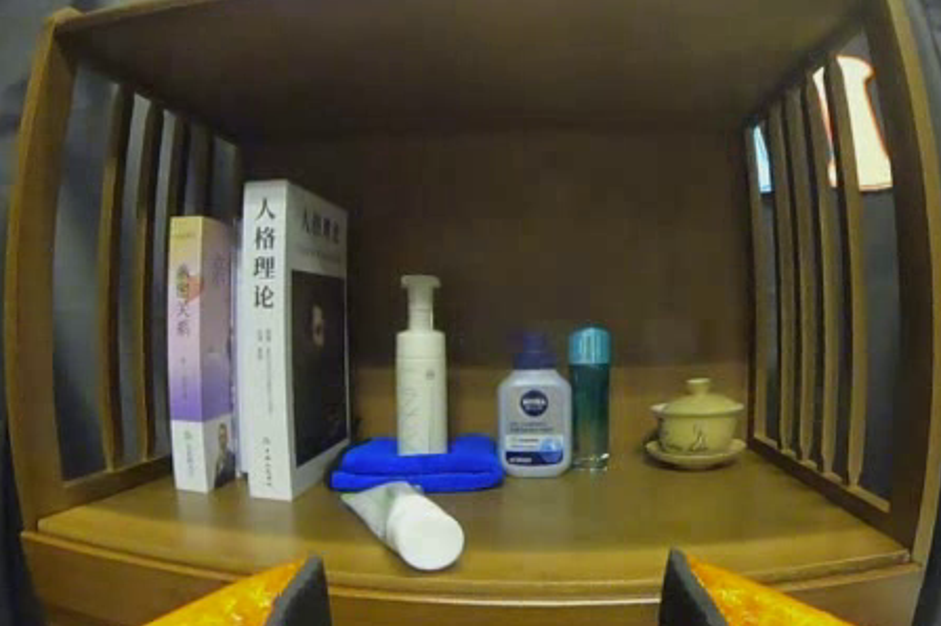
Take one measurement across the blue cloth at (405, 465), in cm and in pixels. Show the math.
Actual size: about 13.0 cm
Edges: (334, 469), (497, 461)
Size in pixels = sqrt((497 - 334)^2 + (469 - 461)^2) = 163 px
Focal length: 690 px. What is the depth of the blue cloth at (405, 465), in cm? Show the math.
Depth = focal length * actual size / size in pixels = 690 * 13.0 / 163 = 55.0 cm
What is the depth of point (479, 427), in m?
0.677
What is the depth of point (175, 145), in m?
0.561
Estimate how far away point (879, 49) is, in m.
0.366
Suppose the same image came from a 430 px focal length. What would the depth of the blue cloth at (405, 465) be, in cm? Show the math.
Depth = focal length * actual size / size in pixels = 430 * 13.0 / 163 = 34.3 cm
